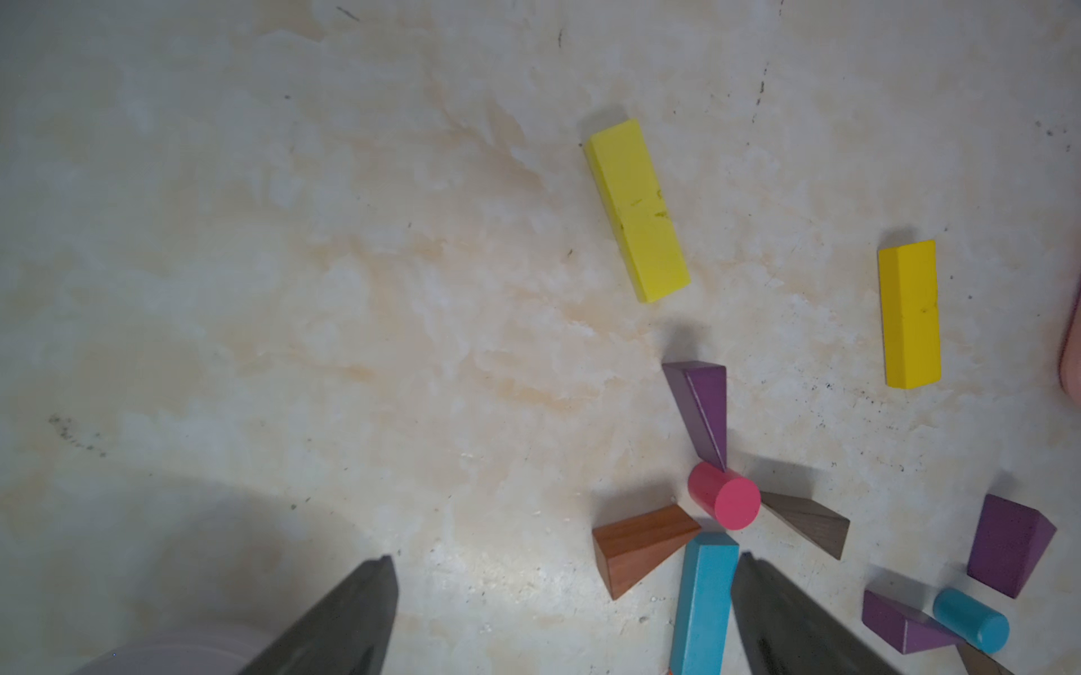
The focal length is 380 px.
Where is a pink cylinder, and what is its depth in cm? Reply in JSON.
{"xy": [726, 493], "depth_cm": 21.6}
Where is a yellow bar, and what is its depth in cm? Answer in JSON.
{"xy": [617, 153], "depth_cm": 20.3}
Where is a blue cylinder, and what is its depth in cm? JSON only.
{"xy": [981, 624], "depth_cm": 26.6}
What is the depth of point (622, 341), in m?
0.226
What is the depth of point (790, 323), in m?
0.248
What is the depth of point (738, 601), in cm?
9.0
